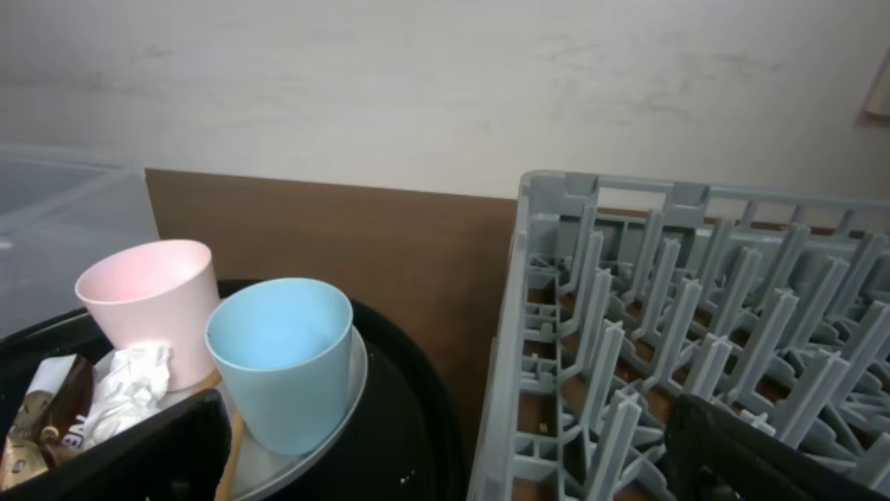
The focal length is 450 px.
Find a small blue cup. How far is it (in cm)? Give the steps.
Pixel: (280, 327)
Edge pixels: (258, 284), (331, 430)
Apparent size = √((331 − 258)² + (430 − 284)²) = 163 px
Physical size ≈ 9.4 cm
Depth = focal length × physical size / apparent size = 450 × 9.4 / 163 = 26.0 cm
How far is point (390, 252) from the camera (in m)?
0.495
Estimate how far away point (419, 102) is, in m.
0.586
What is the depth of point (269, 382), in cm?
21.4
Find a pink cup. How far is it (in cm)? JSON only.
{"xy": [143, 317], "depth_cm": 26.4}
